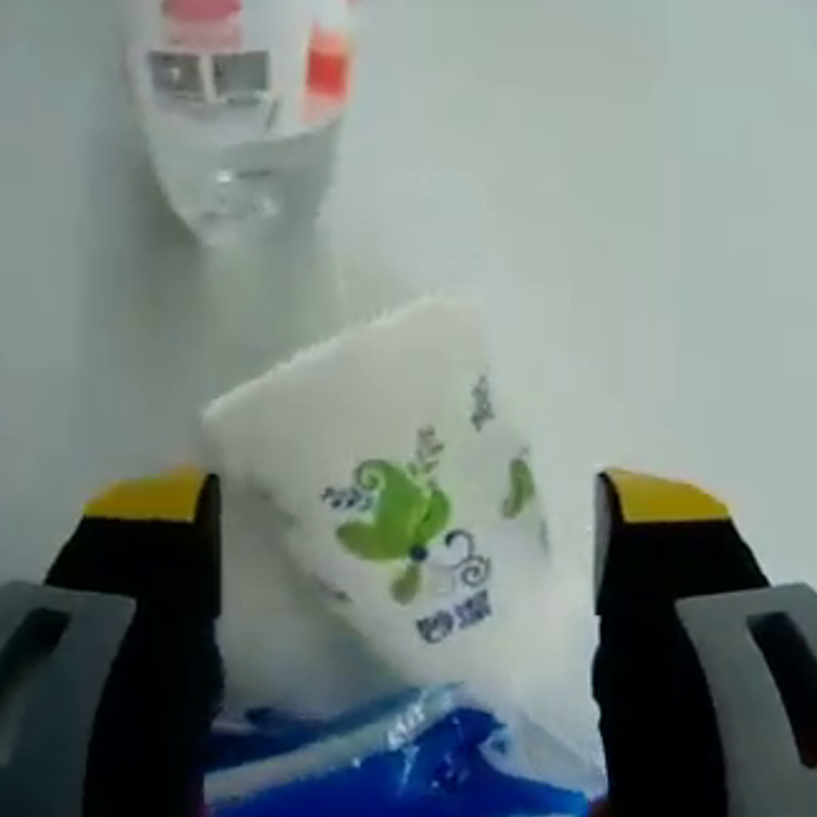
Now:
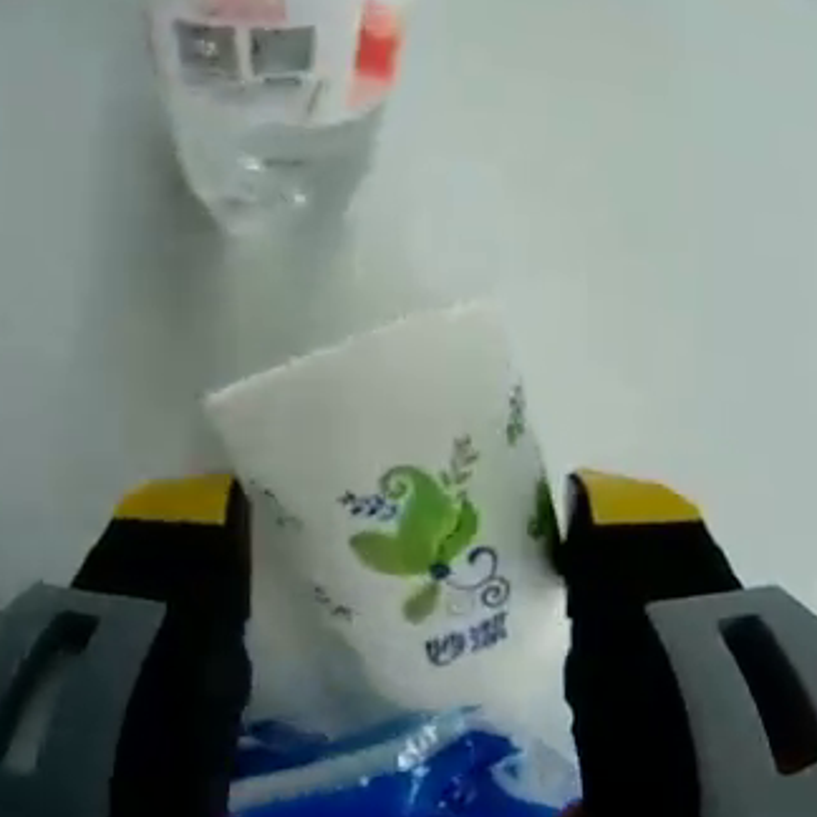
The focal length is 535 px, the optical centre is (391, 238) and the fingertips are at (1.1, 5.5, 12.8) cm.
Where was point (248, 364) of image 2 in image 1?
[234, 369]
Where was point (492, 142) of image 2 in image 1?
[453, 148]
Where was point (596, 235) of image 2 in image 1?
[563, 232]
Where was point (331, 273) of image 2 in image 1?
[306, 278]
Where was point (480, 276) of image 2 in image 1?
[455, 274]
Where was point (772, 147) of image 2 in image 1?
[740, 140]
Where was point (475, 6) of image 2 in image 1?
[435, 18]
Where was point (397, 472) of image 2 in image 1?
[369, 465]
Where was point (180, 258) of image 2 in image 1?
[161, 270]
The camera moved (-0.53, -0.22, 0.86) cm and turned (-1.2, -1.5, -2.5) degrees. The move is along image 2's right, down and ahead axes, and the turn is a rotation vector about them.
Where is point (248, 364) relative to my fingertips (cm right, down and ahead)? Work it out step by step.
Same point in image 1: (234, 369)
Lens distortion: small
Corrected for the turn = (234, 369) rotated by (1.2, 1.5, 2.5) degrees = (245, 350)
Disparity in y = 350 - 364 = -14 px
Pixels from centre = 350 - 238 = 112 px
Depth = (focal length · move down - pixels from centre · move ahead) / disparity = (535 · (-0.22) - 112 · 0.86) / (-14) = (-117.7 - 96.32) / (-14) = -214.02 / (-14) = 15.3 cm
Right of the camera ≈ -4.3 cm
Down from the camera ≈ 3.8 cm
From the fingertips = (right, down, depth) - fingertips = (-4.3, 3.8, 15.3) - (1.1, 5.5, 12.8) = (-5.4, -1.7, 2.5) cm
Is that point where the fingertips would close? no
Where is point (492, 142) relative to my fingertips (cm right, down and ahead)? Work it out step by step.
Same point in image 1: (453, 148)
Lens distortion: too large to triangulate
Depth ≈ 19.2 cm
Right of the camera = (x - centre x) · depth / focal length = (492 - 391) · 19.2 / 535 = 3.6 cm
Down from the camera = (y - centre y) · depth / focal length = (142 - 238) · 19.2 / 535 = -3.4 cm
From the fingertips = (right, down, depth) - fingertips = (3.6, -3.4, 19.2) - (1.1, 5.5, 12.8) = (2.5, -8.9, 6.4) cm
Is that point where the fingertips would close? no
